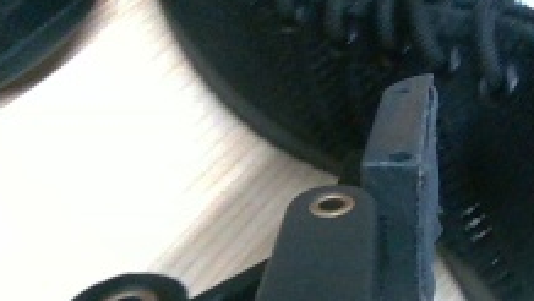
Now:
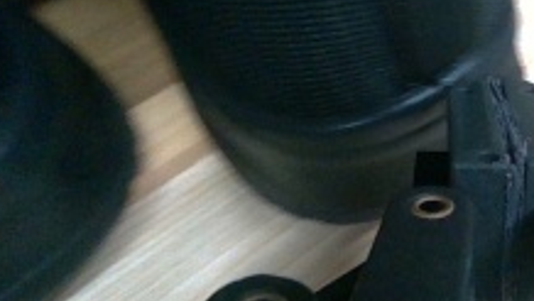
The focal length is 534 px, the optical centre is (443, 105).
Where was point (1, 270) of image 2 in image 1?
[33, 15]
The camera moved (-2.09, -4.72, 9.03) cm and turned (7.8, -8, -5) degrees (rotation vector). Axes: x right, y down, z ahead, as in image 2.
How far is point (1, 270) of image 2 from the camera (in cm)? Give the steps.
Same point in image 1: (33, 15)
Lens distortion: too large to triangulate
Estimated depth ≈ 10.3 cm
